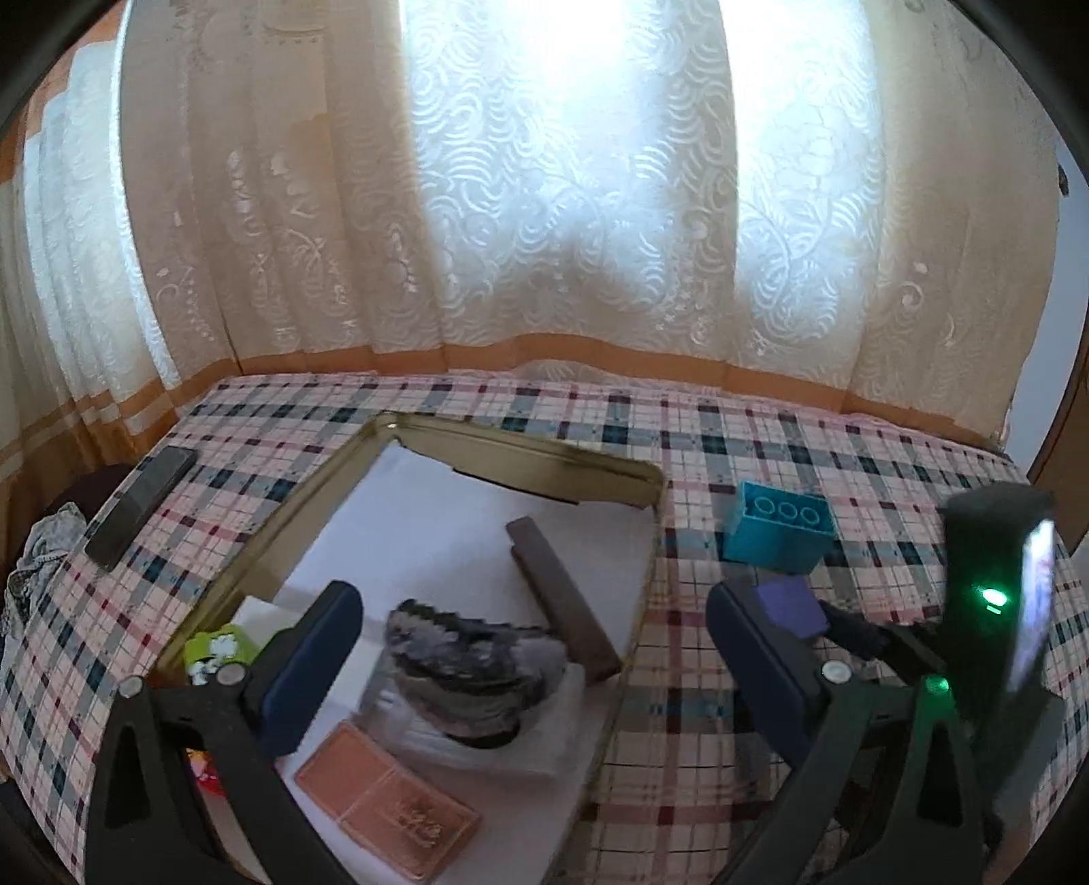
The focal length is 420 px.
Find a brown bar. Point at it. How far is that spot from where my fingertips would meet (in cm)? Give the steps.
Where the fingertips would meet: at (531, 574), depth: about 13.1 cm
Brown bar: at (565, 606), depth: about 18.3 cm
Forward = object depth - fingertip depth = 18.3 - 13.1 = 5.2 cm
Right of the fingertips: about 1.5 cm
Down from the fingertips: about 3.0 cm
Straight-line distance = sqrt(forward^2 + right^2 + down^2) = sqrt(5.2^2 + 1.5^2 + 3.0^2) = 6.2 cm
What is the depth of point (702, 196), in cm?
25.3
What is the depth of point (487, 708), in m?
0.116
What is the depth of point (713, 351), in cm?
35.9
